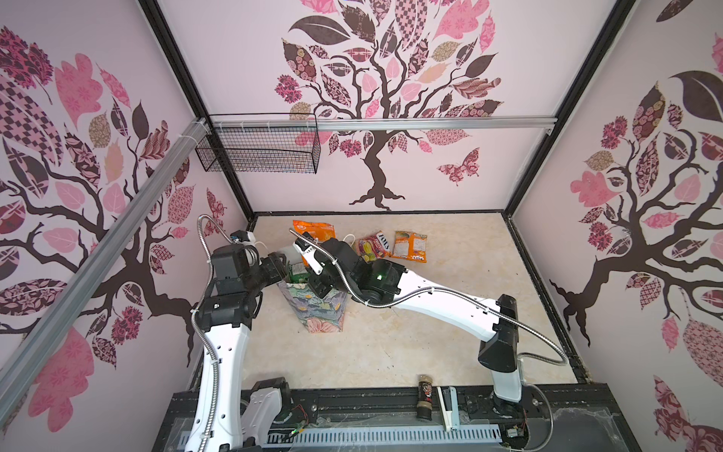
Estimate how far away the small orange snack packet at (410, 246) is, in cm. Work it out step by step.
Endpoints: (392, 243), (428, 248)
True span ≈ 14.0 cm
Apparent span = sqrt((428 - 392)^2 + (248 - 243)^2) = 36 px
Focal length ≈ 270 px
Distance = focal length * true span / apparent span = 270 * 14.0 / 36 = 105.0 cm
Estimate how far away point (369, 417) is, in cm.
74.0
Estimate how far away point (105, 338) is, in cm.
58.2
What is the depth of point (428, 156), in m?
1.075
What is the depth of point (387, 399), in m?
0.780
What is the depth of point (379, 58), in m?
0.802
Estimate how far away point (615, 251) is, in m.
0.753
